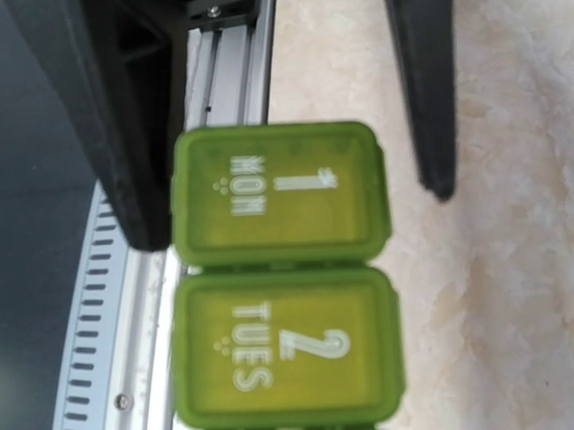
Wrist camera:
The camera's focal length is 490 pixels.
Q: Quick one: depth of point (158, 395)? Roughly is fine.
A: Estimated at 11 inches.
Q: Who's farther from the camera here, point (217, 196) or point (478, 247)?
A: Point (478, 247) sits farther back.
Q: How far from the camera would you say point (217, 293) is? Roughly is fine.
A: Its depth is about 3 inches.
